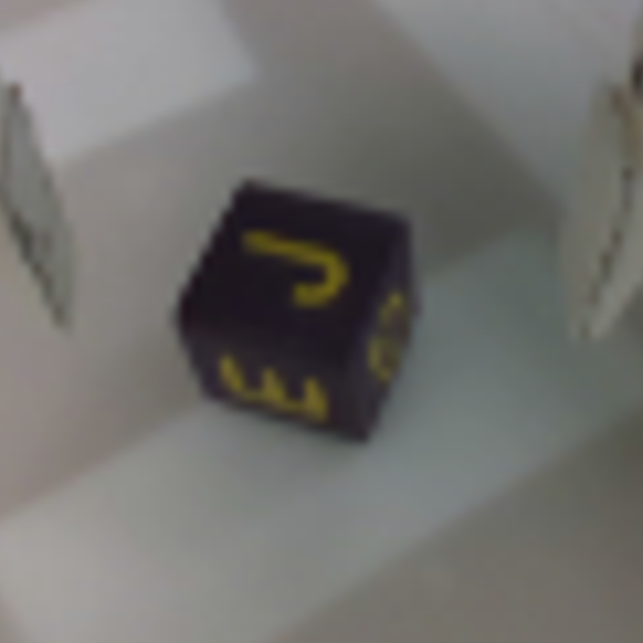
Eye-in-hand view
### Which is the far one, point (458, 289) or the spot at (490, 574)?
point (458, 289)

### nearer the camera? point (458, 110) or point (89, 563)
point (89, 563)

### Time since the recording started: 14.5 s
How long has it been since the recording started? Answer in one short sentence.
It has been 14.5 s since the recording started.

### Is the purple block at (300, 321) more in the foreground than point (416, 184)?
yep

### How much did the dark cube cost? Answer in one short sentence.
The photo can't tell us what the cube cost.

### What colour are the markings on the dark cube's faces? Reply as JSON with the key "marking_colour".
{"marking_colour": "yellow"}

### What's the 3D distance the purple block at (300, 321) to the spot at (490, 574) in cm? Number only.
6.3

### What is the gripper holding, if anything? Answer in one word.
Nothing

